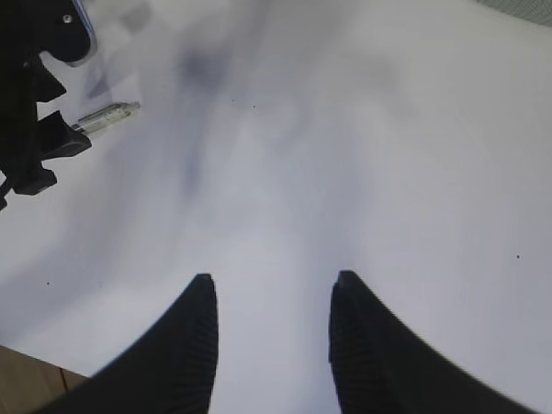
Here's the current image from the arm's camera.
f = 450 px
Pixel 373,245 appears at a camera distance of 37.1 cm.
Relative to the camera, pixel 100,156 sits at a depth of 41.5 cm.
Pixel 219,139 has a depth from the camera of 39.4 cm.
Of pixel 71,378 and pixel 408,122, the more distant from the viewpoint is pixel 71,378.
